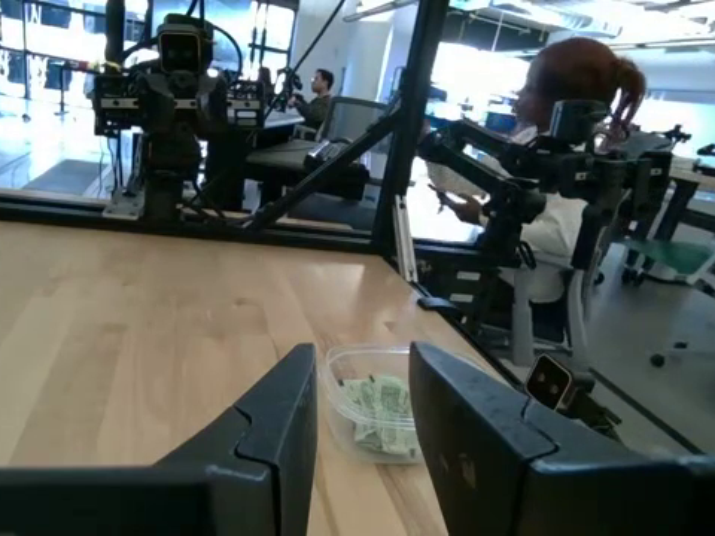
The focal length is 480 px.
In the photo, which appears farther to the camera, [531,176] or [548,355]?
[531,176]

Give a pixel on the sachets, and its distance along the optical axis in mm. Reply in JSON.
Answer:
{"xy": [379, 413], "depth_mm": 382}

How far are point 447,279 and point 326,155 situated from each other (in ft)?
1.616

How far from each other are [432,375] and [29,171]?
4.094 metres

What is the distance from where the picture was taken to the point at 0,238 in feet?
1.908

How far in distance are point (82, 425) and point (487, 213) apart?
2.657ft

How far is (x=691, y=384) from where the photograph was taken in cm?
264.7

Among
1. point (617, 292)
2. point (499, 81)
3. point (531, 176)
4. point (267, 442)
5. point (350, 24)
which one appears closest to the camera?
point (267, 442)

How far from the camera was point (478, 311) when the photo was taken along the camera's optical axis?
93.8 centimetres

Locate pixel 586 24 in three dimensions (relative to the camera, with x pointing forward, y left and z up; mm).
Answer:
(4819, -2178, 2334)

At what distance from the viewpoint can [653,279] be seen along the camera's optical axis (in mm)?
4393

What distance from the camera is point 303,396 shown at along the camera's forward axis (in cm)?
7.8

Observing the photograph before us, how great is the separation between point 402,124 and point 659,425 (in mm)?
2094

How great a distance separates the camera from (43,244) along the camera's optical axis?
1.936 ft

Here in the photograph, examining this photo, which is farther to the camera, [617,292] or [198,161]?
[617,292]

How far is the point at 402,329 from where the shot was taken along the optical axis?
56.9 centimetres

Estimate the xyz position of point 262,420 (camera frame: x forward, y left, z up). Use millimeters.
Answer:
(68, 14, -22)

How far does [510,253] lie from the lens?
945 mm
